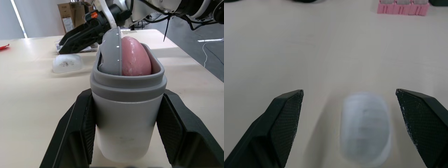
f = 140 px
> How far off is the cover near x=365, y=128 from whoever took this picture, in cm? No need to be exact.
I'd say 10 cm.
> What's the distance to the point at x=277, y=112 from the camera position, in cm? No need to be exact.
It's roughly 6 cm from the lens.
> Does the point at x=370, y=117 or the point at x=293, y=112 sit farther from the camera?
The point at x=370, y=117 is deeper.
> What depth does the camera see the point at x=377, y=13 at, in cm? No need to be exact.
Its depth is about 26 cm.
